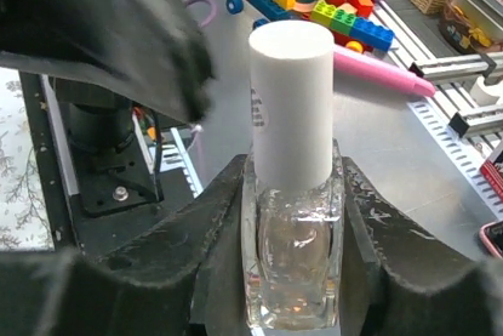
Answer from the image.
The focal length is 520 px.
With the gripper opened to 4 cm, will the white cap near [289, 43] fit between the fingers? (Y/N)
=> Y
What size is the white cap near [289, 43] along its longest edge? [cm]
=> I'd say 3.2 cm.
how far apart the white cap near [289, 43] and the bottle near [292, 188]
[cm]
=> approx 2.9 cm
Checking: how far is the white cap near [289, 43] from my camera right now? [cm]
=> I'd say 9.1 cm.
